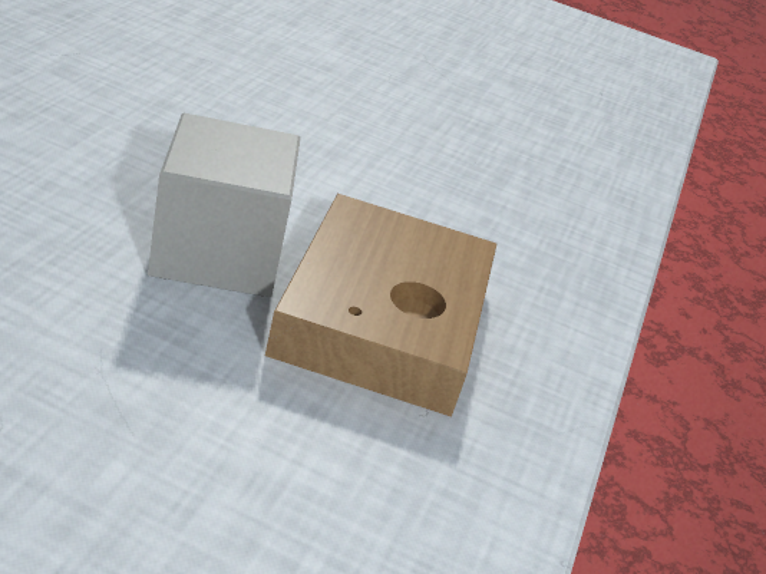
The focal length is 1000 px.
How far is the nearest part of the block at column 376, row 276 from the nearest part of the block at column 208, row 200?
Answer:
0.8 centimetres
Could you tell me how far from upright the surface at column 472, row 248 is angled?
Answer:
90°
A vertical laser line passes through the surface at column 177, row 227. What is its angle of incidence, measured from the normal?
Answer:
90°
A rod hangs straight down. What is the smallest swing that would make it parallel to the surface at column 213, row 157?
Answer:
90°
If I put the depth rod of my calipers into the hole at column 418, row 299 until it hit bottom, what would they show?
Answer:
0.8 centimetres
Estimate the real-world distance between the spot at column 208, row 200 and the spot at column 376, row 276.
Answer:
7.1 centimetres
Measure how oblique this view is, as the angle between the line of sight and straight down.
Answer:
54°
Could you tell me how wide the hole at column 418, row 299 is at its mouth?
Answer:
2.2 centimetres
